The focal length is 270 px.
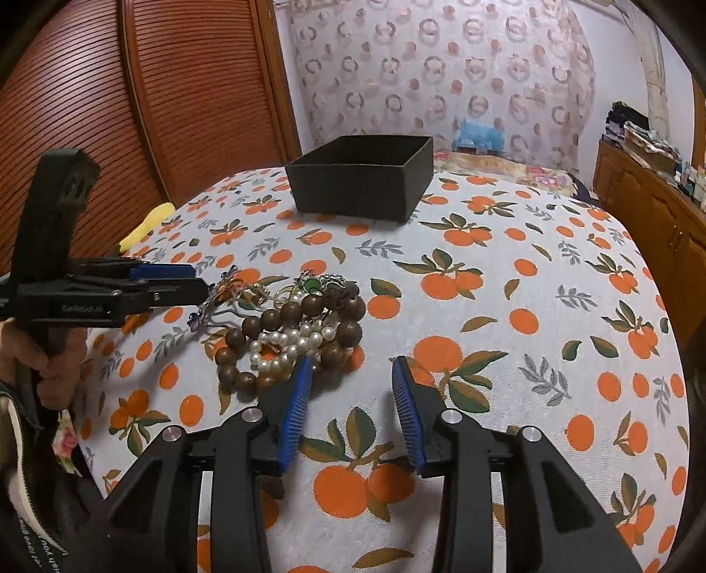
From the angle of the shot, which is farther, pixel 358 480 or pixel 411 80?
pixel 411 80

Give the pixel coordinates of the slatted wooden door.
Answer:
[176,88]

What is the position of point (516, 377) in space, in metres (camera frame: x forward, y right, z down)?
(0.124, 0.090, 0.049)

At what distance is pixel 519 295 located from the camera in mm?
165

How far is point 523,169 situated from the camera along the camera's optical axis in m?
1.06

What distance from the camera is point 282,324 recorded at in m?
0.16

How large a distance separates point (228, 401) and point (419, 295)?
0.14m

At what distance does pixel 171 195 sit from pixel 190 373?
0.92 meters

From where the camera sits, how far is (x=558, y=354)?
12.7 centimetres

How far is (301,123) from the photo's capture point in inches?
81.60

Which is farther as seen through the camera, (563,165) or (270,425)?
(563,165)

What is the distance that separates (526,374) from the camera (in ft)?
0.41

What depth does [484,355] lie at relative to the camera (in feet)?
0.46

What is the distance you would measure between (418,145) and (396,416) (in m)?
0.30

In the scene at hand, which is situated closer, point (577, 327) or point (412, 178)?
point (577, 327)

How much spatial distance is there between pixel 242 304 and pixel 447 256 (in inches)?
6.46

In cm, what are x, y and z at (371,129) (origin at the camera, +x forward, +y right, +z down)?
(194.9, 15.3, -127.6)

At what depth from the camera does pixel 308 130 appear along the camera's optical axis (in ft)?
7.00
